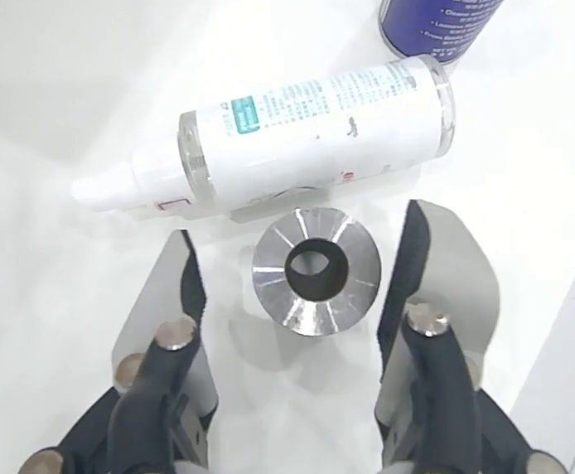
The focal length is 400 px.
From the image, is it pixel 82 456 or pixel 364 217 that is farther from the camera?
pixel 364 217

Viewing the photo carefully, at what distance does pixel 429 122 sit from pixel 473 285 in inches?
2.57

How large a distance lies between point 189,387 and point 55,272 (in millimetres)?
113

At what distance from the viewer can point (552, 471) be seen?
0.218 ft

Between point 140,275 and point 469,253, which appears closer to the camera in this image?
point 469,253

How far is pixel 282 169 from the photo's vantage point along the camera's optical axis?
13.2 centimetres

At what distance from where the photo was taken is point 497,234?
164 mm

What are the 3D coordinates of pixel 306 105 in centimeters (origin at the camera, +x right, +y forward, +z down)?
(0.5, 12.7, -4.1)

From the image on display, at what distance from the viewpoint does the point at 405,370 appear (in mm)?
79

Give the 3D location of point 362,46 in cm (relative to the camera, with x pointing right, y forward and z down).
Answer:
(3.2, 17.2, -8.3)

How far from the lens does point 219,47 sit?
174 mm

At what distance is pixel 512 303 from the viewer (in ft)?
0.532

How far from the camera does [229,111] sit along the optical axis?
0.427 feet

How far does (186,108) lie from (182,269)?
3.68 inches

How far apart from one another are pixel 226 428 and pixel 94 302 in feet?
0.235

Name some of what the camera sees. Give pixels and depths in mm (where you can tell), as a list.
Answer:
- white table (0, 66): 175 mm
- small metal cone (316, 282)
- white bottle (306, 133): 127 mm

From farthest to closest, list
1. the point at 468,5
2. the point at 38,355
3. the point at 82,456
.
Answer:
1. the point at 38,355
2. the point at 468,5
3. the point at 82,456

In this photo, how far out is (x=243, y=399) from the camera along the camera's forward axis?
0.163 m
